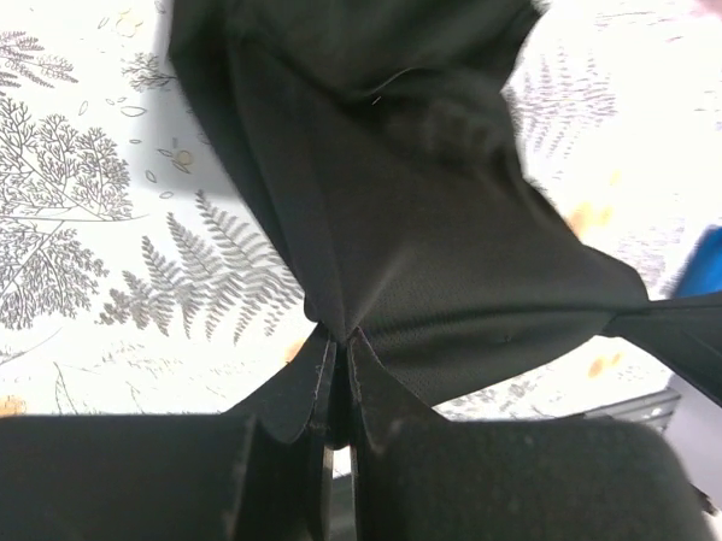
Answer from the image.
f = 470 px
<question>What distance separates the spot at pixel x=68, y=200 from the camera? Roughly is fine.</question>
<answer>Around 0.22 m</answer>
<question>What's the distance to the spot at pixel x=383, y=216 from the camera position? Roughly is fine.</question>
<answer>Around 0.22 m</answer>
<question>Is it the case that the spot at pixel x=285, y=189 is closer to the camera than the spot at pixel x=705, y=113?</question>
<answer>Yes</answer>
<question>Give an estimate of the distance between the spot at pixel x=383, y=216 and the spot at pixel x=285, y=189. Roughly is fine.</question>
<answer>Around 0.05 m</answer>
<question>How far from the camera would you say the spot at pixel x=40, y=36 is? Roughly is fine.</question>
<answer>Around 0.19 m</answer>
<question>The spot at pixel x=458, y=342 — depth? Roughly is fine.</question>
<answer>Around 0.22 m</answer>
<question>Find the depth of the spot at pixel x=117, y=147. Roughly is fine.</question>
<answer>Around 0.22 m</answer>
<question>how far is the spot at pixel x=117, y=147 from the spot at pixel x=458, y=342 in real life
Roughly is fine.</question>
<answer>Around 0.19 m</answer>
